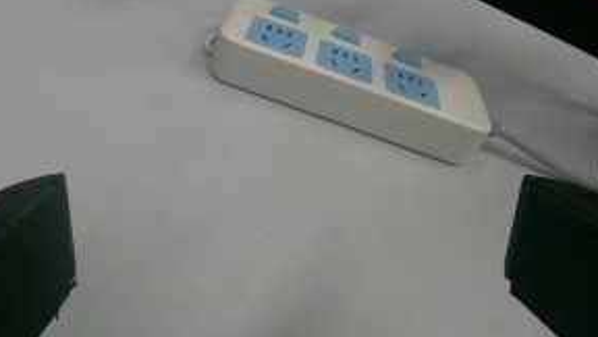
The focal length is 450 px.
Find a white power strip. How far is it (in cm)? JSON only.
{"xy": [306, 61], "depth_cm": 25.3}
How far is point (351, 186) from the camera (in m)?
0.23
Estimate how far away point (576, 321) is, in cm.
7.1
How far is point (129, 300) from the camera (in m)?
0.16
